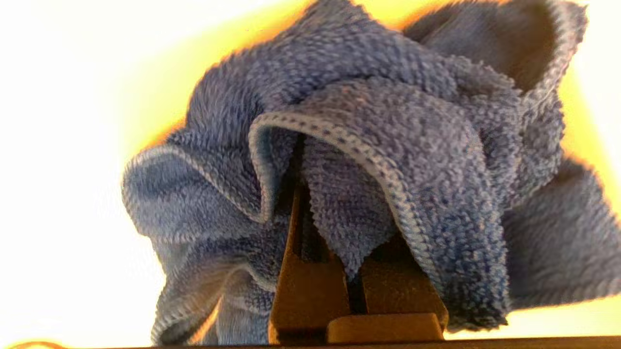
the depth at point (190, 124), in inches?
5.4
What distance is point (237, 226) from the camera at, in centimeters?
14.2
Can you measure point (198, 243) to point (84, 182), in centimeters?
8.5
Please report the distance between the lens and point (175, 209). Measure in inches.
5.8
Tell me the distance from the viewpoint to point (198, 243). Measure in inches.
5.9
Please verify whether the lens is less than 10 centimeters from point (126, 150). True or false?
False
